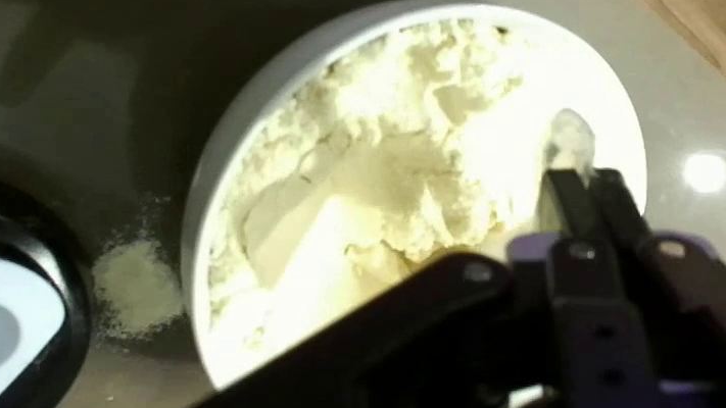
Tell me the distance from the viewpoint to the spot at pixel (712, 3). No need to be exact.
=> 1469 mm.
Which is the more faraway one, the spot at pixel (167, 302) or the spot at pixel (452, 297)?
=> The spot at pixel (167, 302).
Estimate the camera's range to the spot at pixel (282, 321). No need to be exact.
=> 237 mm.
